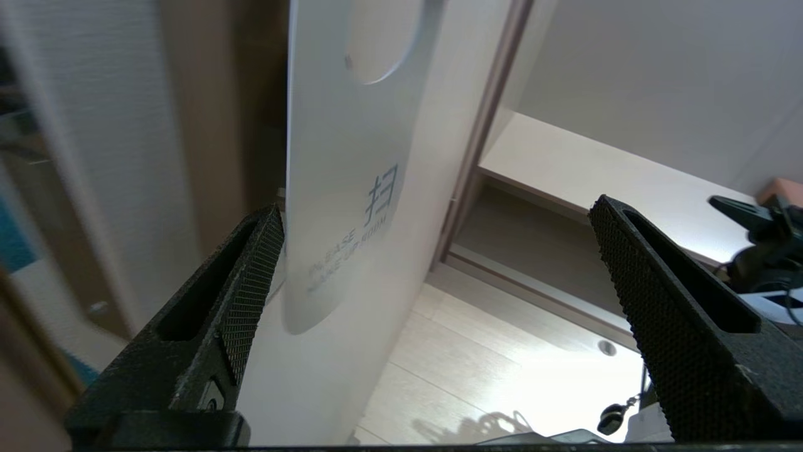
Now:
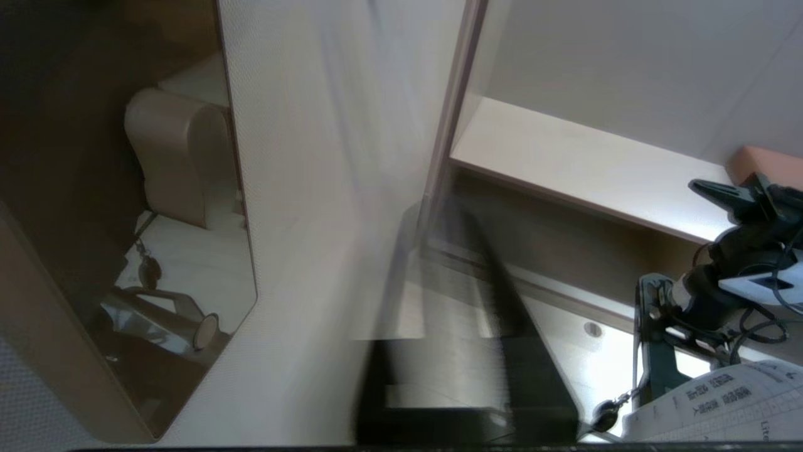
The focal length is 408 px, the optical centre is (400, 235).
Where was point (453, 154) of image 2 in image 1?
[481, 163]
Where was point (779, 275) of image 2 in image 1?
[792, 293]
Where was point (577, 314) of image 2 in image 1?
[592, 332]
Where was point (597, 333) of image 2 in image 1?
[611, 351]
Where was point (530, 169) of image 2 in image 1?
[555, 183]
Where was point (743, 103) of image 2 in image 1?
[775, 135]
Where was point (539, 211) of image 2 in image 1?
[561, 228]
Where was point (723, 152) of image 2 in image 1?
[752, 183]
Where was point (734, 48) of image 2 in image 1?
[768, 80]
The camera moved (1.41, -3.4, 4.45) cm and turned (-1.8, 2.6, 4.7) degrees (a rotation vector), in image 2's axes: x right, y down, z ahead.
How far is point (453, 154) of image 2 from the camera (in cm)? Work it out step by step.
In image 1: (481, 163)
Lens distortion: small
Corrected for the turn = (481, 163) rotated by (1.8, -2.6, -4.7) degrees = (456, 145)
Disparity in y = 145 − 154 = -9 px, too small to triangulate
Estimated depth ≈ 114.2 cm
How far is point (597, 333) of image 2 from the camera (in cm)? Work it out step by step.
In image 1: (611, 351)
Lens distortion: small
Corrected for the turn = (611, 351) rotated by (1.8, -2.6, -4.7) degrees = (595, 319)
Disparity in y = 319 − 333 = -14 px
Pixels from centre = 319 − 235 = 84 px
Depth = (focal length × move down − pixels from centre × move ahead) ÷ disparity = (408 × (-3.4) − 84 × 4.45) ÷ (-14) = (-1387.2 − 373.8) ÷ (-14) = -1761 ÷ (-14) = 125.8 cm
